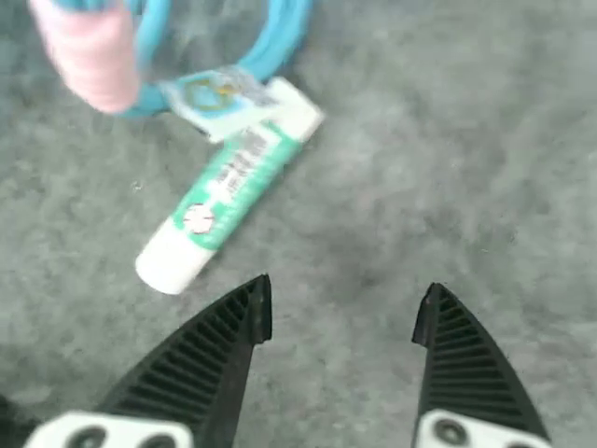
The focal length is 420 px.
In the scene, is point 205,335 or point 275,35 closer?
point 205,335

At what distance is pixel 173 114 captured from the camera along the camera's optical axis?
14.7 cm

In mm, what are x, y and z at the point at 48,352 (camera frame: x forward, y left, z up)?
(170, 104, -52)

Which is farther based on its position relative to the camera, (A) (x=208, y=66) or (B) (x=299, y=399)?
(B) (x=299, y=399)

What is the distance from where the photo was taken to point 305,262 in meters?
0.162

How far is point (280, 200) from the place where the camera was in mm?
156

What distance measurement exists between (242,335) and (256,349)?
0.219 feet

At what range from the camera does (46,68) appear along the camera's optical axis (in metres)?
0.141

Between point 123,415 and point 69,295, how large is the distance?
0.104m

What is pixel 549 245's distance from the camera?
163mm

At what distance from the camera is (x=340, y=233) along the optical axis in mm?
160

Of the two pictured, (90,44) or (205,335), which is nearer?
(90,44)

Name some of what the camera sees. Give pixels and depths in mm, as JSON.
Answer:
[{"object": "green-and-white glue stick", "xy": [229, 187], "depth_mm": 138}, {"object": "grey carpet", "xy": [486, 140], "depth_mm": 152}]

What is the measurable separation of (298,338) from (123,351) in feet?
0.232

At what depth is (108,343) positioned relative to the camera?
17.0 cm

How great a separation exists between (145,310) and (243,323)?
2.88 inches

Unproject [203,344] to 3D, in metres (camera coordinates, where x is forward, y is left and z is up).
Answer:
(0.099, 0.024, -0.028)

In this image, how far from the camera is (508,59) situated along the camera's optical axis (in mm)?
146
